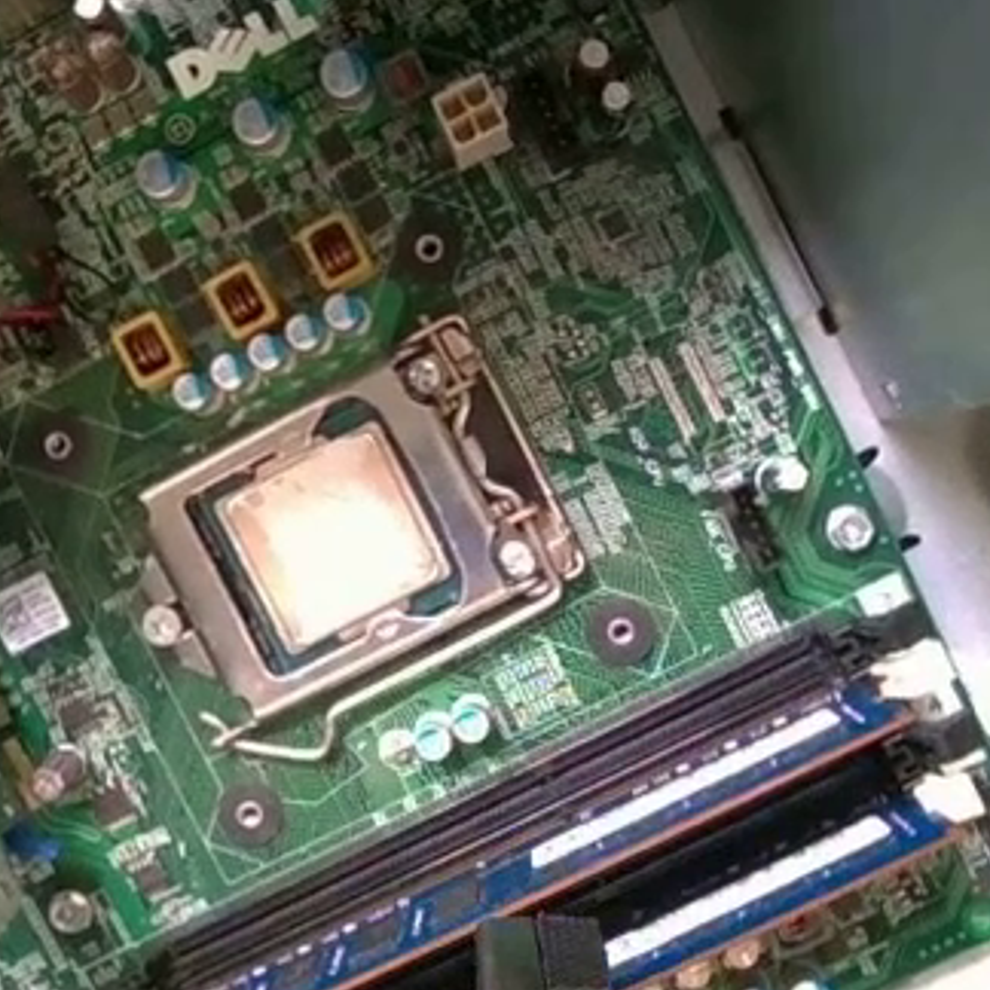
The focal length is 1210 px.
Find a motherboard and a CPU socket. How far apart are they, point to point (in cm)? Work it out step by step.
Motherboard: at (291, 533), depth ≈ 21.1 cm
CPU socket: at (365, 536), depth ≈ 21.0 cm
Offset across the image ≈ 1.3 cm
Depth offset = 21.1 - 21.0 = 0.1 cm
Total distance = √(offset across the image² + depth offset²) = √(1.3² + 0.1²) = 1.3 cm
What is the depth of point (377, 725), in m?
0.219
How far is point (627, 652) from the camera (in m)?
0.214
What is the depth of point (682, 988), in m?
0.211
